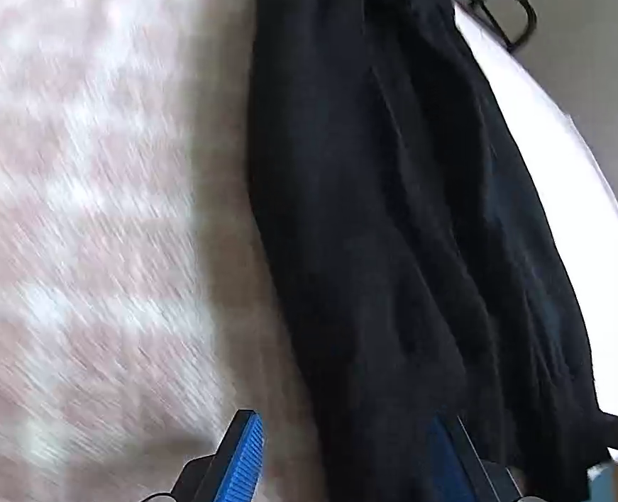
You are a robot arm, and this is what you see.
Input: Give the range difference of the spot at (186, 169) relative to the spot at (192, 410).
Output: 43 mm.
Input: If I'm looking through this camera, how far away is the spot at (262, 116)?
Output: 199 mm.
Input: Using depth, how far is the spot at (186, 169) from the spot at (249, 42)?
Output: 115 mm.
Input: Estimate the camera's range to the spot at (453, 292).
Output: 196 mm.
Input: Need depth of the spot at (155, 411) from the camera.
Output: 130 mm.
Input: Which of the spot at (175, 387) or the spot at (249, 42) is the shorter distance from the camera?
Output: The spot at (175, 387).
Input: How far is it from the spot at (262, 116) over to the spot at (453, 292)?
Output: 121 mm.
